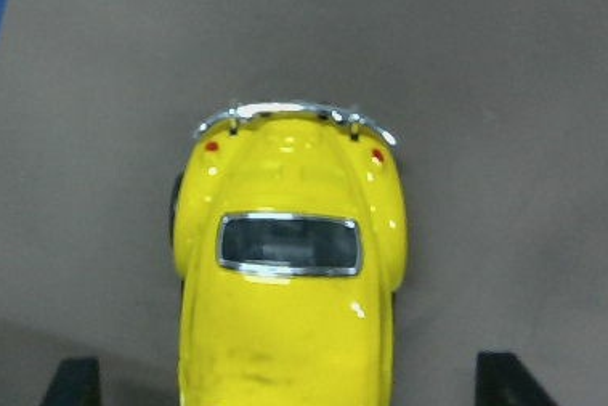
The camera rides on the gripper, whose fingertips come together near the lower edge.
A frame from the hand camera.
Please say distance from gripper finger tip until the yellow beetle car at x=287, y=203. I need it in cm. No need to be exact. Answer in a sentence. The yellow beetle car at x=287, y=203 sits 5 cm from the gripper's fingertips.
